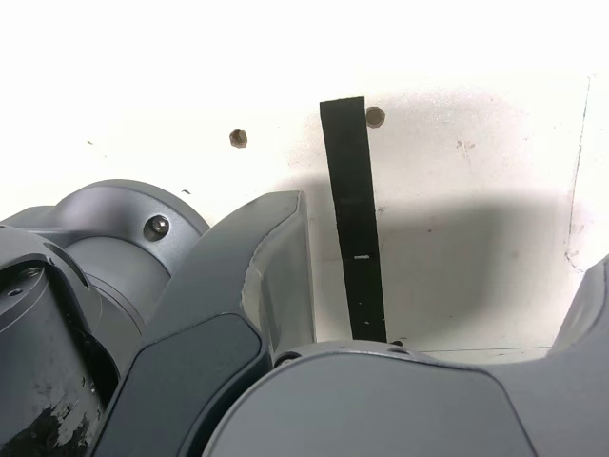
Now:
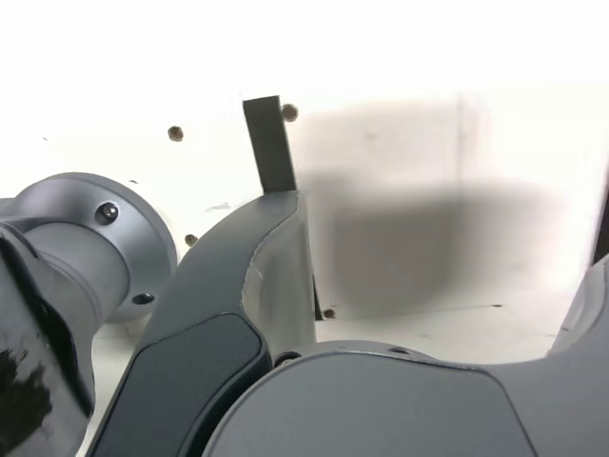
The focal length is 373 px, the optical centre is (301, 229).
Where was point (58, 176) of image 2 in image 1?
[103, 183]
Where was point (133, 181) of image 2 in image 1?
[186, 191]
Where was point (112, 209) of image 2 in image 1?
[162, 223]
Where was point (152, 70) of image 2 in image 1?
[217, 65]
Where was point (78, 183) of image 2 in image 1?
[125, 192]
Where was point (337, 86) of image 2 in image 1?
[435, 85]
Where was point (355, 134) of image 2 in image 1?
[451, 143]
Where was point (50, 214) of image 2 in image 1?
[94, 227]
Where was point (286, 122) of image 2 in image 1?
[370, 127]
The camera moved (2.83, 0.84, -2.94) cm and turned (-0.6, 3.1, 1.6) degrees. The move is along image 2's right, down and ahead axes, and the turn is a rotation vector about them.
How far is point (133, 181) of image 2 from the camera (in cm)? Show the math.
In image 1: (186, 191)
Lens distortion: small
Without the rotation = (186, 191) rotated by (0.6, -3.1, -1.6) degrees = (162, 190)
Disparity in x = 162 - 133 = 29 px
Pixels from centre = 162 - 301 = -139 px
Depth = (focal length · move right - pixels from centre · move ahead) / disparity = (373 · 2.83 - (-139) · (-2.94)) / 29 = (1055.59 - 408.66) / 29 = 646.93 / 29 = 22.3 cm
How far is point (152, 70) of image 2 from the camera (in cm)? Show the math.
In image 1: (217, 65)
Lens distortion: small
Without the rotation = (217, 65) rotated by (0.6, -3.1, -1.6) degrees = (190, 61)
Disparity in x = 190 - 152 = 38 px
Pixels from centre = 190 - 301 = -111 px
Depth = (focal length · move right - pixels from centre · move ahead) / disparity = (373 · 2.83 - (-111) · (-2.94)) / 38 = (1055.59 - 326.34) / 38 = 729.25 / 38 = 19.2 cm
